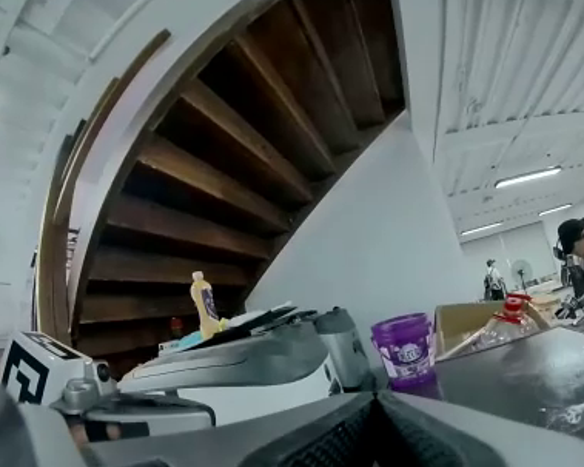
Input: Determine whether pixel column 281, row 231 or pixel column 481, row 261 is closer to the camera.
Output: pixel column 281, row 231
Input: What's the camera depth reading for pixel column 452, row 124 (metres)? Leave out the unit.
Output: 1.99
Input: What is the depth value of pixel column 302, row 211 (metres)? Leave out the unit.
Output: 1.85
Input: how far away is pixel column 439, row 338 from the camera in this shot
Give it in metres. Leave out the unit.
Output: 0.91
Input: What's the distance to pixel column 282, row 202 from the camera position (metres)? Leave out the unit.
Output: 1.76
Input: does pixel column 276, row 215 sit further than 4 meters away from the lens
Output: No.
